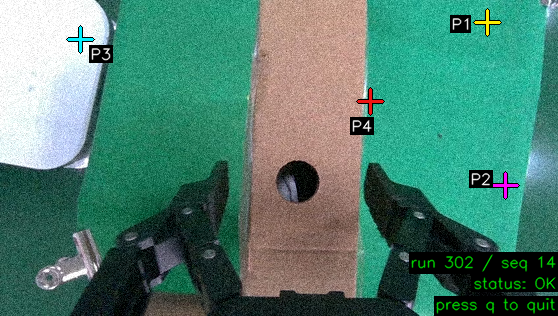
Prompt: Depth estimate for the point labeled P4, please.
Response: around 0.478 metres

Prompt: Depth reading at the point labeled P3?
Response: around 0.462 metres

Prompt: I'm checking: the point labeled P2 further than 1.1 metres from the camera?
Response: no

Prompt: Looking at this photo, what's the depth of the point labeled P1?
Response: around 0.489 metres

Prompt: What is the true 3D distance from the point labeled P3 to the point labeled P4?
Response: around 0.484 metres

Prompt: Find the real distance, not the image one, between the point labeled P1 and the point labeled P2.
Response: around 0.282 metres

